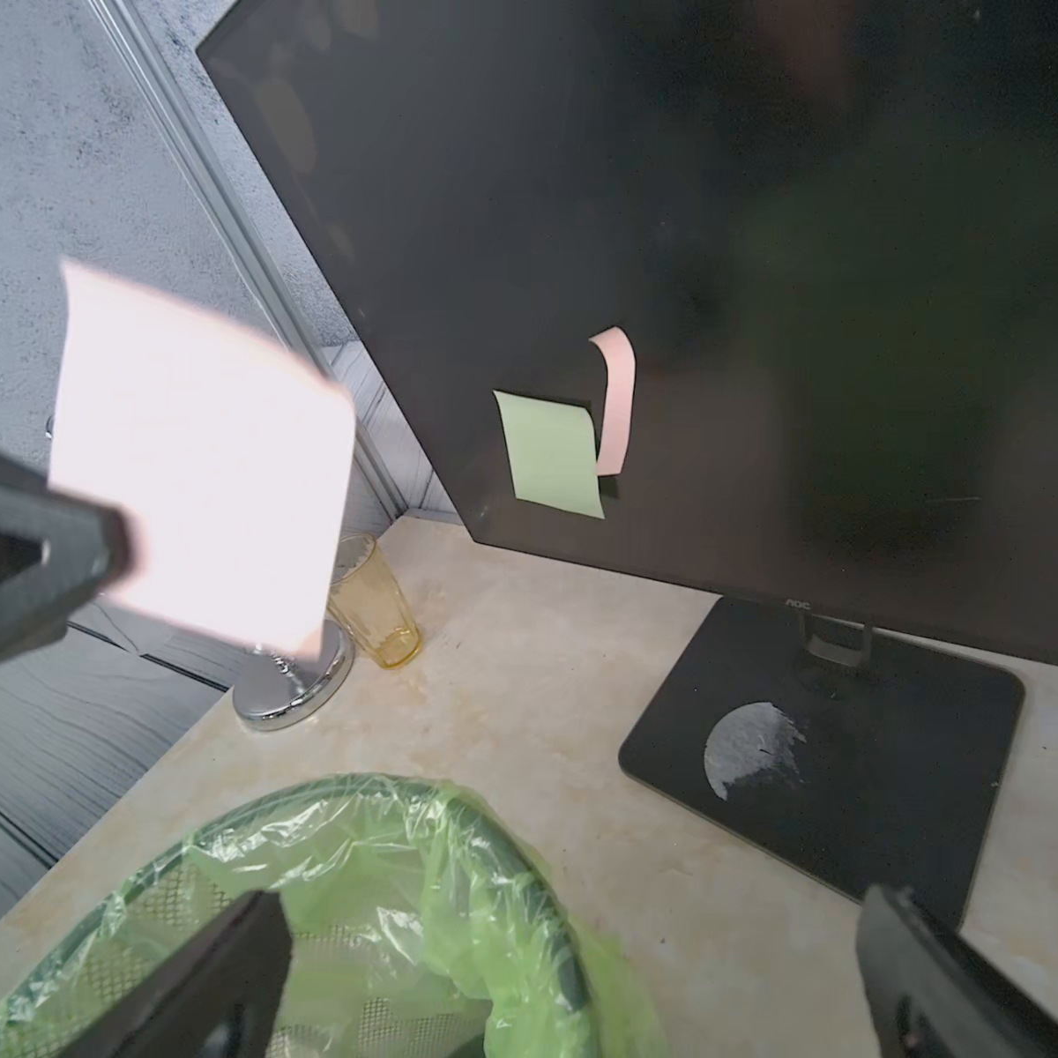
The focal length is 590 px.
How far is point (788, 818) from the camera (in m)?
0.42
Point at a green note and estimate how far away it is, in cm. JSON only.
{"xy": [550, 450], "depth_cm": 38.0}
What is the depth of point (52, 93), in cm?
56.1
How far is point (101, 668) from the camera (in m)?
0.66
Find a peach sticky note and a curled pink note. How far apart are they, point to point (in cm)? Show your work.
Peach sticky note: pixel (198, 458), depth ≈ 14.1 cm
Curled pink note: pixel (616, 401), depth ≈ 32.4 cm
Difference in the image plane ≈ 12.4 cm
Depth difference = 32.4 - 14.1 = 18.3 cm
Straight-line distance = √(difference in the image plane² + depth difference²) = √(12.4² + 18.3²) = 22.1 cm
